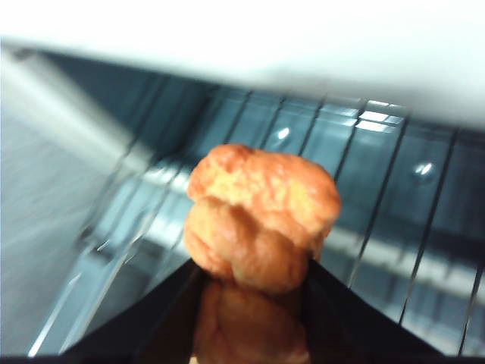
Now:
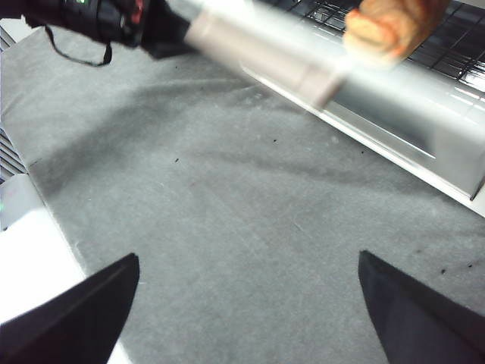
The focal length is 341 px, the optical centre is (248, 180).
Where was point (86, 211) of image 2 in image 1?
out of view
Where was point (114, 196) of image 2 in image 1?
out of view
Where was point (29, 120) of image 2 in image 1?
out of view
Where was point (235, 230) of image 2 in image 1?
out of view
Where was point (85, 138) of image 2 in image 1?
out of view
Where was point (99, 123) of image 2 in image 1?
out of view
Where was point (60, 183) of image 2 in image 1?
out of view
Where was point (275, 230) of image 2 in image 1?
out of view
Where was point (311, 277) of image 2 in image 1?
out of view
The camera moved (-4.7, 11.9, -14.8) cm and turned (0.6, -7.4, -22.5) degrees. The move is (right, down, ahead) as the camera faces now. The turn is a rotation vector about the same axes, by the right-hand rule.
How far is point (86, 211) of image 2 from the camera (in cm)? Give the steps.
Same point in image 1: out of view, so can't triangulate
Estimated depth ~ 40.9 cm
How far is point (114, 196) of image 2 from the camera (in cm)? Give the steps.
Same point in image 1: out of view, so can't triangulate
Estimated depth ~ 41.2 cm
